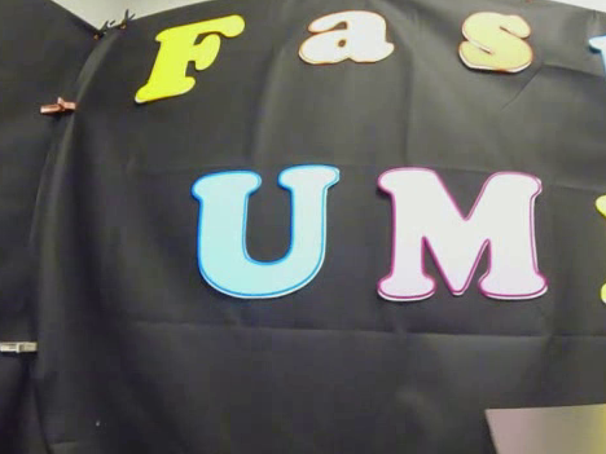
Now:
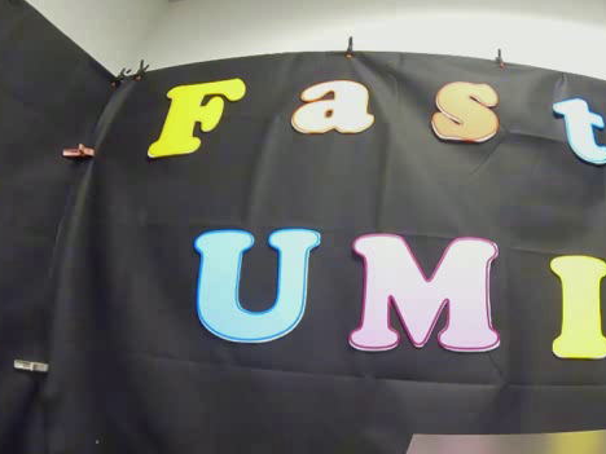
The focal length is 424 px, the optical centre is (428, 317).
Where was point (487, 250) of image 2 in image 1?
[529, 185]
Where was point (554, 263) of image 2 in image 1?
[600, 201]
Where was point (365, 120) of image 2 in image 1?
[384, 49]
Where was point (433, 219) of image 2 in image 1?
[467, 151]
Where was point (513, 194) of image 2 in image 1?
[553, 127]
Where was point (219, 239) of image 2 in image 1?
[220, 182]
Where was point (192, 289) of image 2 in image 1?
[192, 240]
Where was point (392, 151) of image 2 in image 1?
[417, 81]
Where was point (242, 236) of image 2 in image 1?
[248, 176]
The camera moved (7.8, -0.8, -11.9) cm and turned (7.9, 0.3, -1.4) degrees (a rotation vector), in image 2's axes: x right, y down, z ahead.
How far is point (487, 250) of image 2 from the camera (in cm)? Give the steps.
Match in image 1: (529, 185)
Lens distortion: too large to triangulate
Depth by eye: about 103.3 cm
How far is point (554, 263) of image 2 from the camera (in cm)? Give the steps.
Match in image 1: (600, 201)
Lens distortion: too large to triangulate
Depth by eye: about 105.5 cm
